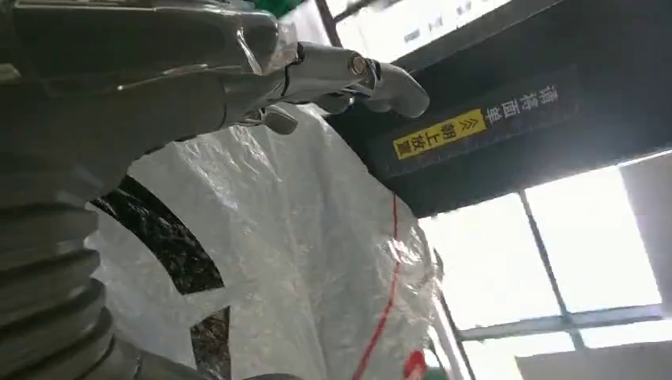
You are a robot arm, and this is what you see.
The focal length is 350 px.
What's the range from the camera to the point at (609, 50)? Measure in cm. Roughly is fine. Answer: It's roughly 23 centimetres from the lens.
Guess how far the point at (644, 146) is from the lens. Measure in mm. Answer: The depth is 239 millimetres.
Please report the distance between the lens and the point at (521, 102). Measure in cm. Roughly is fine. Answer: It's roughly 26 centimetres from the lens.
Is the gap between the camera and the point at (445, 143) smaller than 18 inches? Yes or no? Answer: yes
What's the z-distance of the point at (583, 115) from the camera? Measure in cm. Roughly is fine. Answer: Looks like 25 centimetres.
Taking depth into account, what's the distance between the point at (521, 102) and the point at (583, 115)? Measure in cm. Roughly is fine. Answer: Straight line: 4 centimetres.
